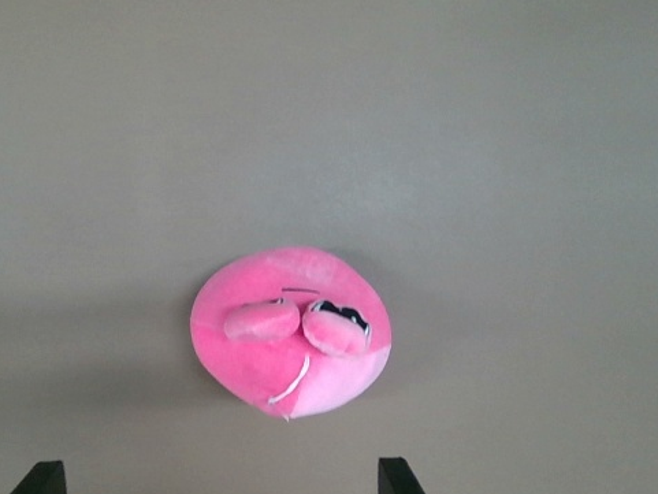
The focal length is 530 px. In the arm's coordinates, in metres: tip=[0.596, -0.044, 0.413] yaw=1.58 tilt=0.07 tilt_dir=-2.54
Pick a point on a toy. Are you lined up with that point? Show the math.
Toy: at (289, 327)
Where the gripper would land: (253, 336)
Error right in the picture ≈ 0.027 m
Error up in the picture ≈ 0.007 m
Picture right, in the arm's axes = (cos(yaw), sin(yaw)) = (cos(1.58), sin(1.58)) = (-0.009, 1.000)
Picture up, in the arm's axes = (-sin(yaw), cos(yaw)) = (-1.000, -0.009)
Move = error right · picture right + error up · picture up = 0.027 · (-0.009, 1.000) + 0.007 · (-1.000, -0.009) = (-0.007, 0.027) m
Goal = tip + move = (0.596, -0.044) + (-0.007, 0.027) = (0.589, -0.017) m
Distance to move = √((-0.007)² + 0.027²) = 0.028 m
Lined up (within 0.02 m)? 0.028 ≥ 0.02, so no
